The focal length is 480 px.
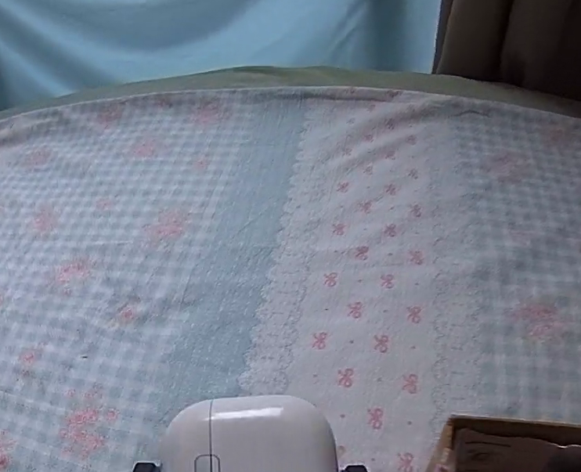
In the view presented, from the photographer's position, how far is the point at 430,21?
2.633ft

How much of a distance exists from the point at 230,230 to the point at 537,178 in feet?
1.119

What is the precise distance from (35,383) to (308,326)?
243mm

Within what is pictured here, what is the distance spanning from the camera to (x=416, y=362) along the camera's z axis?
13.68 inches

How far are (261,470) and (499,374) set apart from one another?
0.292 meters

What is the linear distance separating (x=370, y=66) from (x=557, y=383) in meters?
0.748

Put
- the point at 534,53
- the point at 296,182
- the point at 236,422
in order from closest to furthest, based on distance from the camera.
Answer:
the point at 236,422
the point at 296,182
the point at 534,53

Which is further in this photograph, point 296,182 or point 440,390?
point 296,182

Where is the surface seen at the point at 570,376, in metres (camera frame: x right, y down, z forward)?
(0.224, 0.096, 0.323)

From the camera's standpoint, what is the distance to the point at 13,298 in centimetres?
43.7

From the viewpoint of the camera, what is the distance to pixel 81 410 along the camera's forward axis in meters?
0.343

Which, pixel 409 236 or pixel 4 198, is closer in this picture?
pixel 409 236

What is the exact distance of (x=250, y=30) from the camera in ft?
2.947

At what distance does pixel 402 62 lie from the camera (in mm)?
887

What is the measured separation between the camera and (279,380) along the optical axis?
35.0 centimetres

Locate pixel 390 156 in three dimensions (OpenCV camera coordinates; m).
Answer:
(0.111, -0.092, 0.528)

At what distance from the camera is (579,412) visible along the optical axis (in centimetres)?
30.2

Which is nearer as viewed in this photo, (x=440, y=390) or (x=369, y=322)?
(x=440, y=390)

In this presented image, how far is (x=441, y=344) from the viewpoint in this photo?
35.6cm

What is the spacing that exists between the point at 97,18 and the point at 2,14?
0.812 feet

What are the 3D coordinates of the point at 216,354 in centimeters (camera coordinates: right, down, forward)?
(-5.9, 9.4, 37.2)

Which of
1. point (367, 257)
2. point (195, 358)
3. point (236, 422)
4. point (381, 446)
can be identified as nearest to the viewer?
point (236, 422)

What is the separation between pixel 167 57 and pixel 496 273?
0.816 metres
